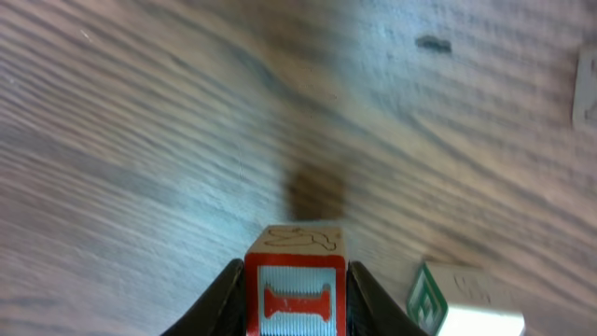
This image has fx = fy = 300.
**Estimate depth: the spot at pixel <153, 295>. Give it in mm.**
156 millimetres.

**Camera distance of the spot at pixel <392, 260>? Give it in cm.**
14.1 centimetres, roughly.

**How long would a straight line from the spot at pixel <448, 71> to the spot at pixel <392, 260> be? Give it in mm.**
Just about 86 millimetres.

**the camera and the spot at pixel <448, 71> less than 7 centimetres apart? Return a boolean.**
false

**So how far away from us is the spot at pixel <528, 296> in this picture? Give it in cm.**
I'd say 14.5 centimetres.

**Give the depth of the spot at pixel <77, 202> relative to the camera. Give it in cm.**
The spot at pixel <77, 202> sits about 13.7 centimetres away.

